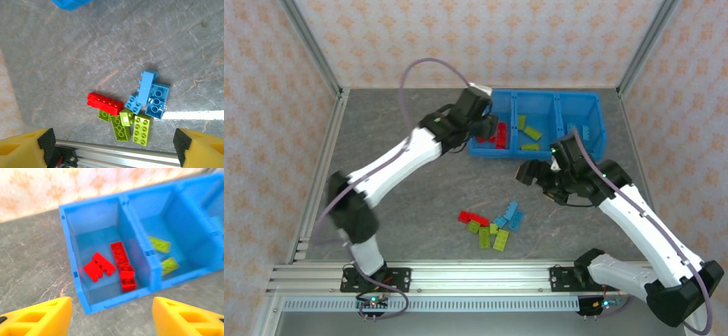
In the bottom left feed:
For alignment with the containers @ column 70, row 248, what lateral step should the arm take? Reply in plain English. Something like 0.082 meters left.
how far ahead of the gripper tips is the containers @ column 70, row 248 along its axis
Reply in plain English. Roughly 0.173 meters ahead of the tips.
